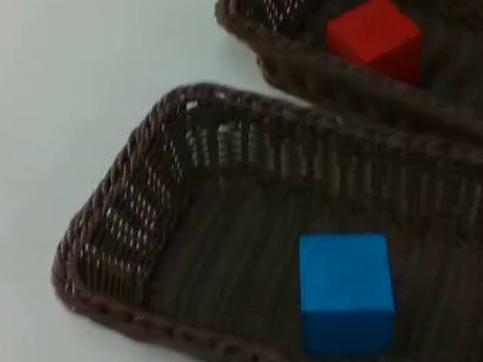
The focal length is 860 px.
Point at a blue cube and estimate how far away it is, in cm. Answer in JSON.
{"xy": [347, 293], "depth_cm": 46.6}
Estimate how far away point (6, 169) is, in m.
0.620
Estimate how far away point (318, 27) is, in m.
0.695
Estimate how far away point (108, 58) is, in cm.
69.7
